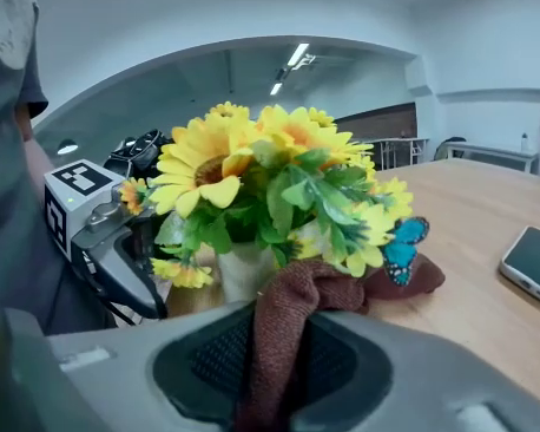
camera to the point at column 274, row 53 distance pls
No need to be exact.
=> 11 ft.
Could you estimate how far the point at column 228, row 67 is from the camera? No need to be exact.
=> 13 ft.
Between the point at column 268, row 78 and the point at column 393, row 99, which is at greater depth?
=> The point at column 268, row 78.
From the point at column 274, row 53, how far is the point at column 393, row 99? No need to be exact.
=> 10 ft.
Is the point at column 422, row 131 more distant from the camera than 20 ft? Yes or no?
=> No.
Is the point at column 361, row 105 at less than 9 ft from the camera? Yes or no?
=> No.
